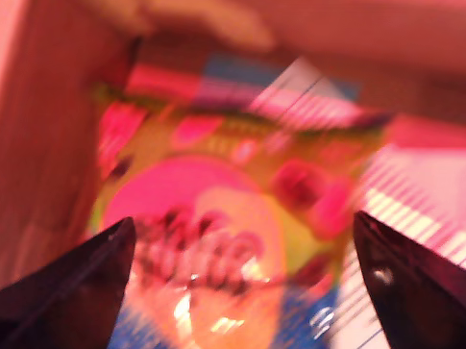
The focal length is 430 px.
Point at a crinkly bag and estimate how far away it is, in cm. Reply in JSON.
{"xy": [239, 200], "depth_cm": 13.7}
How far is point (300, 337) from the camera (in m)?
0.136
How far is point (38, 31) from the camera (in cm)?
13.7
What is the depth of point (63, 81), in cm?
15.2
